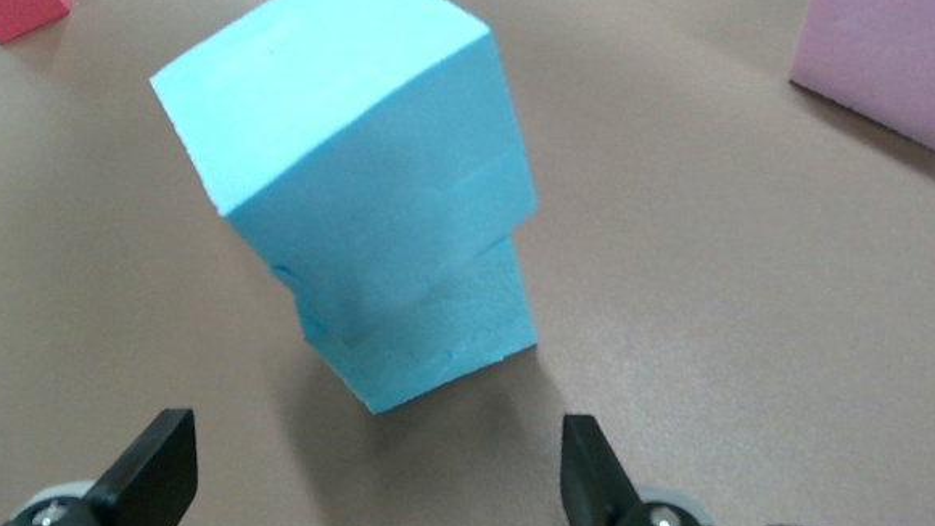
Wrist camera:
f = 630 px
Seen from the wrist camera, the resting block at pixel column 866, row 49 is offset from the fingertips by 165 millimeters right.
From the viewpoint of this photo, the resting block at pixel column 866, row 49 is 215 millimeters away.
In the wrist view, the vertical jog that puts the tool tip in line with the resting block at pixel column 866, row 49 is 106 millimeters up.
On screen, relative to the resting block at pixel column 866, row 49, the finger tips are lower.
